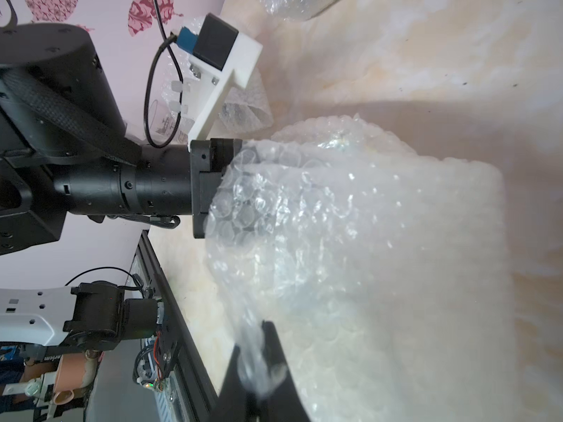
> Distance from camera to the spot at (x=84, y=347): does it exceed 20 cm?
yes
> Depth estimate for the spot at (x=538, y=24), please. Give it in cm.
15.5 cm
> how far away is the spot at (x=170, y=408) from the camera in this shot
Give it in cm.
35.6 cm
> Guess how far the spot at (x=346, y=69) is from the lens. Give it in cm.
25.4 cm
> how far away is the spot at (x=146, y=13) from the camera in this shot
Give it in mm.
538 mm
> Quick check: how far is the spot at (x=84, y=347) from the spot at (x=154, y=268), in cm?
23.1 cm
